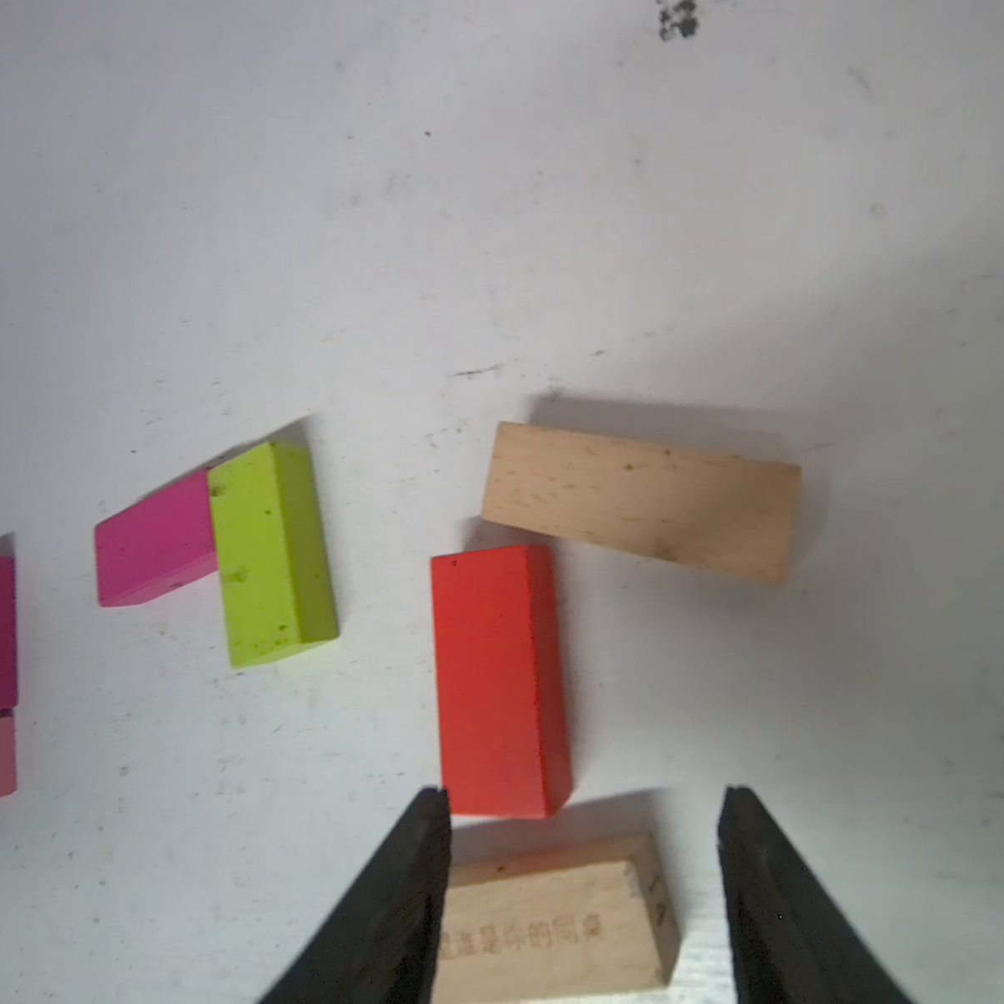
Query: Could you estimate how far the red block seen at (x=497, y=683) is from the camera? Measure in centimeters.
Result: 13.9
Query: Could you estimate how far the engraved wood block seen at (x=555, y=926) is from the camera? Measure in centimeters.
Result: 12.7
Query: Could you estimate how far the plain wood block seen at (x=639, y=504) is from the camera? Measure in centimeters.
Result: 13.0
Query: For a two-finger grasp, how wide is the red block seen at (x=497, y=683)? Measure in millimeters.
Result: 32
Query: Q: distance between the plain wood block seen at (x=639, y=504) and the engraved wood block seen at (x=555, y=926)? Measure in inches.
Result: 3.6
